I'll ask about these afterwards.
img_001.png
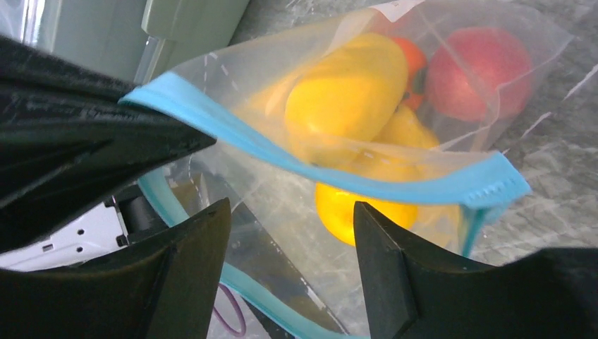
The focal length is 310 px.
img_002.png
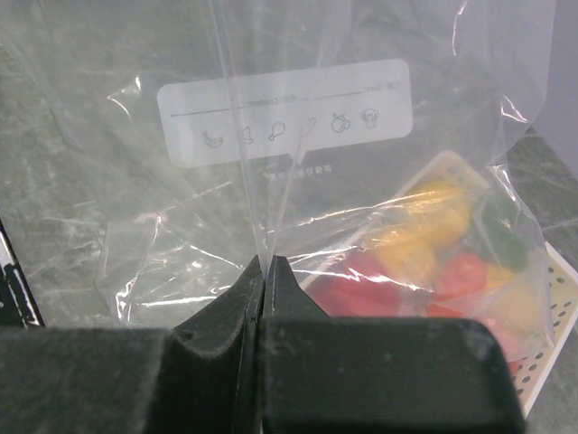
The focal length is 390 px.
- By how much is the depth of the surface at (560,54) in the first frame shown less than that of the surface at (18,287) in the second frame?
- 94 mm.
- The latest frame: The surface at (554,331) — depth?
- Approximately 383 mm.
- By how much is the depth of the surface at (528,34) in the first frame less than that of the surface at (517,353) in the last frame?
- 133 mm.
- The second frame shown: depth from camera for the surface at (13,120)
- Approximately 394 mm.
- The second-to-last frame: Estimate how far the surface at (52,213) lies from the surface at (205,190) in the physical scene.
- Approximately 361 mm.
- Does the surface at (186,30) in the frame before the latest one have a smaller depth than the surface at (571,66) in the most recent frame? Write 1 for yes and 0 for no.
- 1
